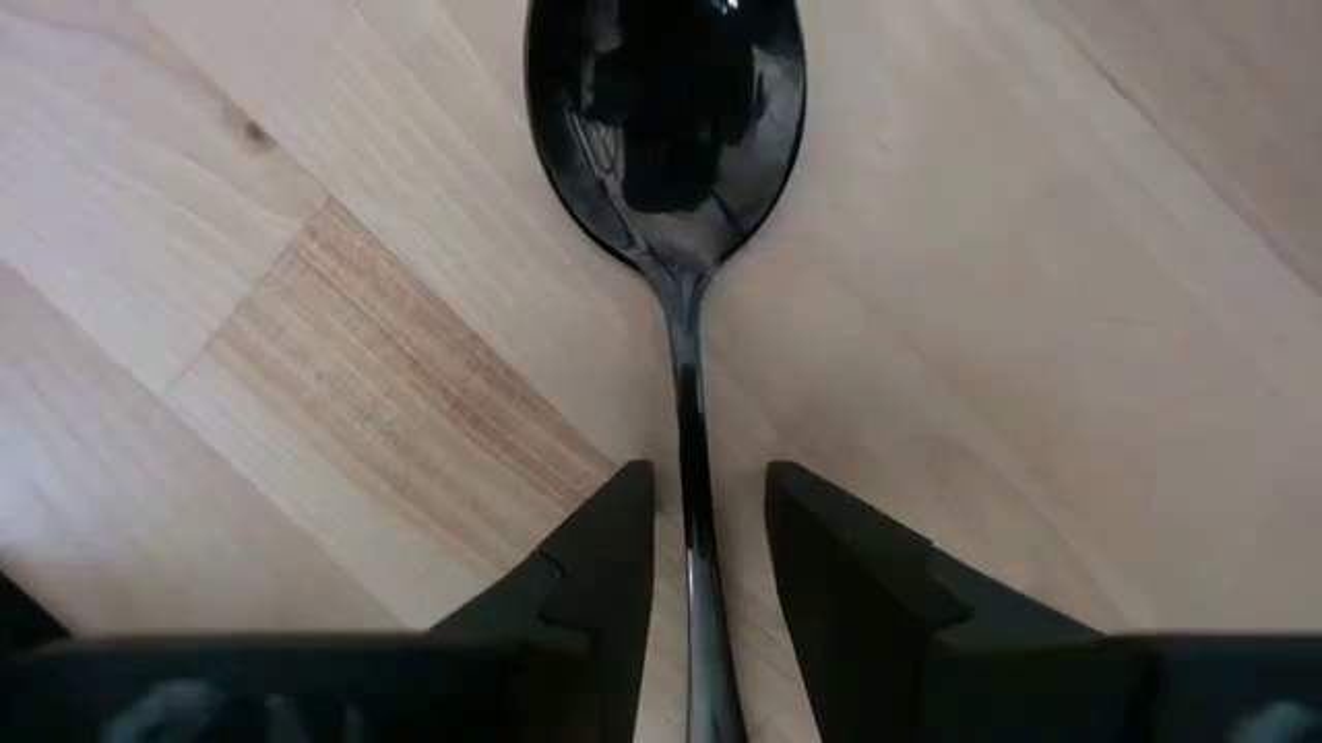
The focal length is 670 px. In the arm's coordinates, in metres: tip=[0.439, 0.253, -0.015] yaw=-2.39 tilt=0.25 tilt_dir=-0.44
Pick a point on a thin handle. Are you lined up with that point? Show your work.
Thin handle: at (693, 446)
Spot straight below the gripper: (727, 487)
Error right in the image ~ -0.005 m
Error up in the image ~ 0.008 m
Image right, in the arm's axes = (cos(yaw), sin(yaw)) = (cos(-2.39), sin(-2.39)) = (-0.731, -0.683)
Image up, in the arm's axes = (-sin(yaw), cos(yaw)) = (0.683, -0.731)
Move = error right * image right + error up * image up = -0.005 * (-0.731, -0.683) + 0.008 * (0.683, -0.731) = (0.009, -0.002) m
New position = tip + move = (0.439, 0.253) + (0.009, -0.002) = (0.448, 0.251) m
Distance to move = sqrt(0.009**2 + (-0.002)**2) = 0.009 m
Lined up (within 0.02 m)? 0.009 < 0.02, so yes
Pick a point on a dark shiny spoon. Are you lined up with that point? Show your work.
Dark shiny spoon: at (666, 124)
Spot straight below the gripper: (727, 487)
Error right in the image ~ -0.009 m
Error up in the image ~ 0.055 m
Image right, in the arm's axes = (cos(yaw), sin(yaw)) = (cos(-2.39), sin(-2.39)) = (-0.731, -0.683)
Image up, in the arm's axes = (-sin(yaw), cos(yaw)) = (0.683, -0.731)
Move = error right * image right + error up * image up = -0.009 * (-0.731, -0.683) + 0.055 * (0.683, -0.731) = (0.044, -0.034) m
New position = tip + move = (0.439, 0.253) + (0.044, -0.034) = (0.483, 0.219) m
Distance to move = sqrt(0.044**2 + (-0.034)**2) = 0.056 m
Lined up (within 0.02 m)? 0.056 >= 0.02, so no
